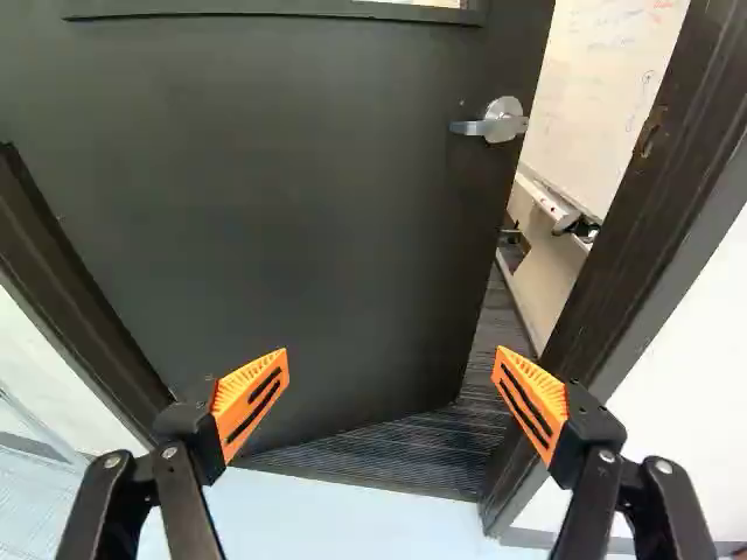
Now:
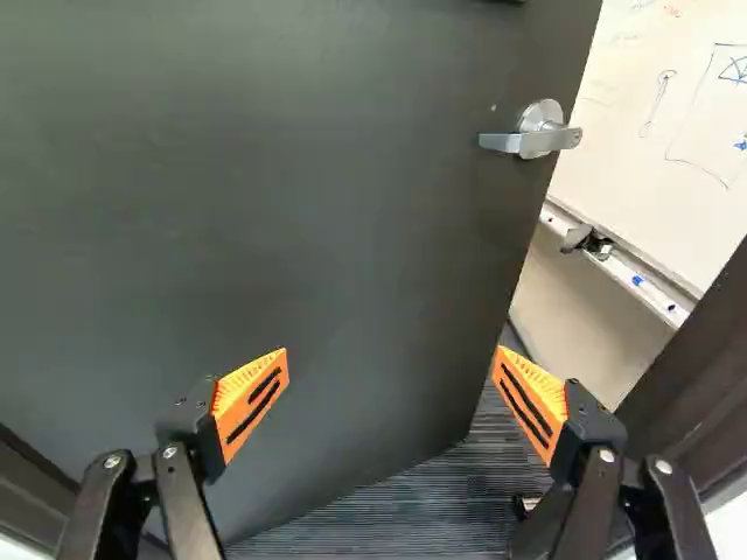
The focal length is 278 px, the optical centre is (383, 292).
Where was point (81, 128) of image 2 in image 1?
[188, 113]
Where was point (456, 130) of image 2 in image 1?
[432, 119]
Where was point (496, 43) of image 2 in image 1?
[460, 56]
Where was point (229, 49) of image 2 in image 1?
[276, 66]
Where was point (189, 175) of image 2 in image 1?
[247, 145]
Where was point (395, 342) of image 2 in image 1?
[388, 290]
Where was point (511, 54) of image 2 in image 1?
[474, 63]
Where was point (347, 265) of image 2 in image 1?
[349, 219]
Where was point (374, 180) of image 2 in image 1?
[369, 155]
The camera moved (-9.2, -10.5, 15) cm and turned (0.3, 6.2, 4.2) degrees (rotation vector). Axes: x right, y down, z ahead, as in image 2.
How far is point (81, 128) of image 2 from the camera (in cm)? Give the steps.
Match in image 1: (188, 113)
Lens distortion: too large to triangulate
Depth ≈ 24.5 cm
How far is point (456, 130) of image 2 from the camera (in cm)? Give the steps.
Match in image 1: (432, 119)
Lens distortion: small
With the camera's turn undone = (432, 119) rotated by (-0.3, -6.2, -4.2) degrees = (389, 121)
Shift in x = 389 − 456 = -67 px
Pixels from centre = 389 − 383 = 6 px
Depth = (focal length × move right − pixels from centre × move ahead) ÷ shift = (278 × (-9.2) − 6 × 15) ÷ (-67) = (-2557.6 − 90) ÷ (-67) = -2647.6 ÷ (-67) = 39.5 cm
